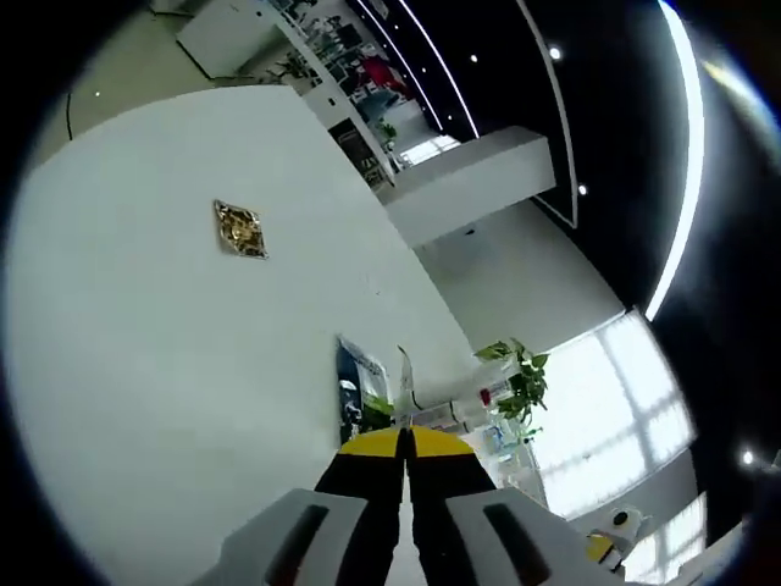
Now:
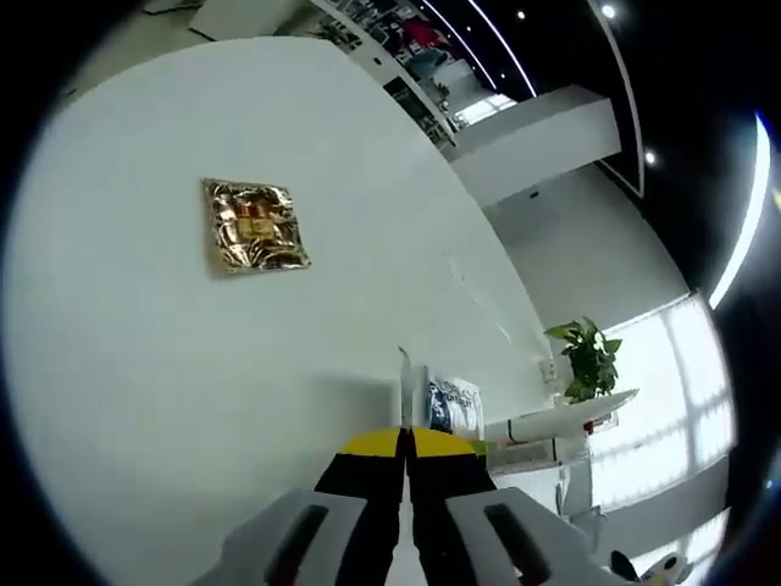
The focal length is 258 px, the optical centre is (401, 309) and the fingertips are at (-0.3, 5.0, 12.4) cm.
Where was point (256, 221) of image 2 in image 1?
[241, 228]
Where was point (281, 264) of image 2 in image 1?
[251, 253]
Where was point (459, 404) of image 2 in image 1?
[369, 372]
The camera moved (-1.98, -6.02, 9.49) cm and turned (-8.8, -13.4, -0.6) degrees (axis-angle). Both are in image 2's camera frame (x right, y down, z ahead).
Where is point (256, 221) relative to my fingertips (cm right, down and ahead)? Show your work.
In image 1: (241, 228)
Lens distortion: too large to triangulate
Depth by eye ≈ 12.4 cm
Right of the camera ≈ -8.3 cm
Down from the camera ≈ -5.0 cm
From the fingertips = (right, down, depth) - fingertips = (-8.3, -5.0, 12.4) - (-0.3, 5.0, 12.4) = (-8.0, -10.0, 0.0) cm
Is that point where the fingertips would close? no
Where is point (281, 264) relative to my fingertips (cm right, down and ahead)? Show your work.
In image 1: (251, 253)
Lens distortion: too large to triangulate
Depth by eye ≈ 13.1 cm
Right of the camera ≈ -6.7 cm
Down from the camera ≈ -2.5 cm
From the fingertips = (right, down, depth) - fingertips = (-6.7, -2.5, 13.1) - (-0.3, 5.0, 12.4) = (-6.4, -7.5, 0.7) cm
Is that point where the fingertips would close? no
